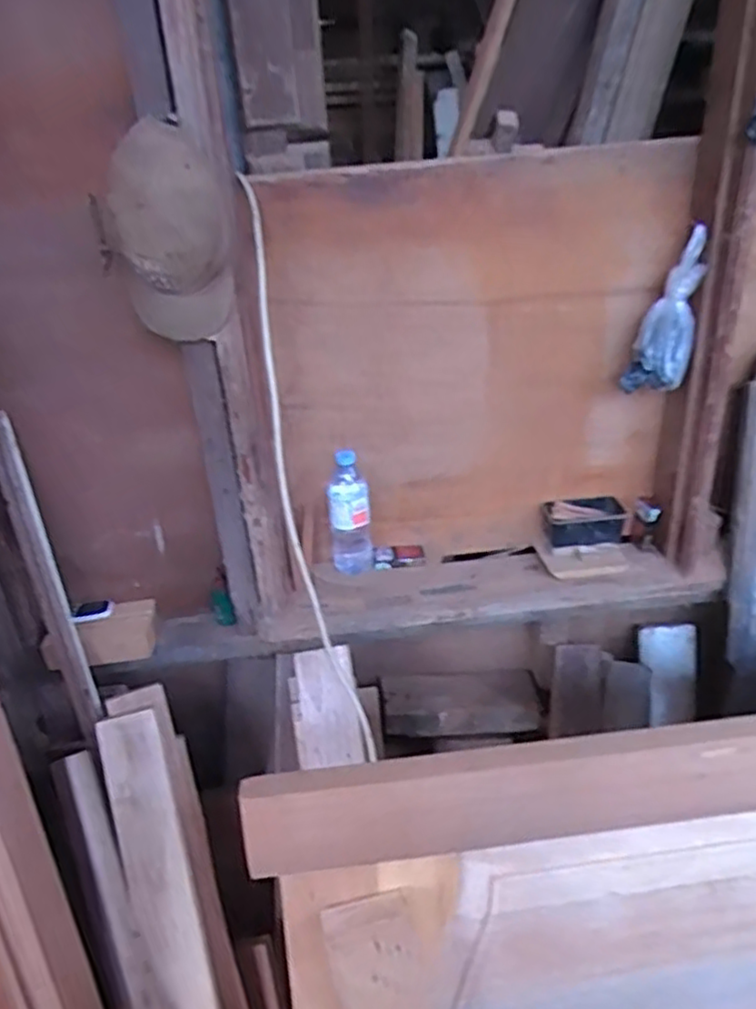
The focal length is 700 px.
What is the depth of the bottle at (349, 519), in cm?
126.0
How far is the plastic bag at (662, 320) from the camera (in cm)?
109.0
